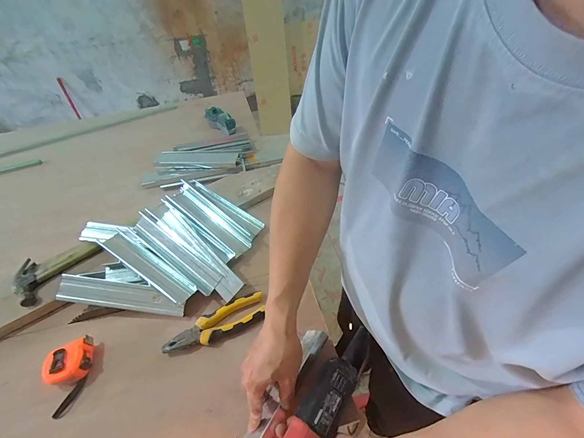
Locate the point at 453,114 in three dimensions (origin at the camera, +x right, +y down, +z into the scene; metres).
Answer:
(0.108, -0.069, 0.192)

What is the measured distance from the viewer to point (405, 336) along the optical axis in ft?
1.084

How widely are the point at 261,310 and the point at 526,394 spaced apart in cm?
38.1

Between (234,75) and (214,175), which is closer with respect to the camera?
(214,175)

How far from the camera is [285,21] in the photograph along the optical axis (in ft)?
7.074

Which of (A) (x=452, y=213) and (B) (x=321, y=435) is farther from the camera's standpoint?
(B) (x=321, y=435)

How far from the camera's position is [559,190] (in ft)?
0.500

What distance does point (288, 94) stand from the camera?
7.966ft

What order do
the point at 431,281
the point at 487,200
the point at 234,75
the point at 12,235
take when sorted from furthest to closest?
1. the point at 234,75
2. the point at 12,235
3. the point at 431,281
4. the point at 487,200

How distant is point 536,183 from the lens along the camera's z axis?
16.0 cm

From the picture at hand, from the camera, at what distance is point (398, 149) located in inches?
9.40

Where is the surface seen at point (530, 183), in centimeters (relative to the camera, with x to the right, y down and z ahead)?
(13.3, -2.0, 16.2)

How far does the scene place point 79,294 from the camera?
1.773 feet

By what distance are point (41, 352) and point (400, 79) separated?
710 millimetres

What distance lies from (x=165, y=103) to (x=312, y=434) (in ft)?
7.443

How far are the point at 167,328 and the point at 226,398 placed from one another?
169 millimetres

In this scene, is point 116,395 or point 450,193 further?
point 116,395

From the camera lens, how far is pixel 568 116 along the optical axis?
0.460 ft

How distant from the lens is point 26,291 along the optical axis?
56.3 centimetres

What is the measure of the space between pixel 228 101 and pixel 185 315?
864 millimetres

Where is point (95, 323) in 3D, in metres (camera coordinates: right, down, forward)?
(-0.376, 0.200, 0.556)

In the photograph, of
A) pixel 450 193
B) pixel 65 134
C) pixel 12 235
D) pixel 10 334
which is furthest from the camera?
pixel 65 134

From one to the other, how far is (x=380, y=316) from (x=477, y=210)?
0.606ft
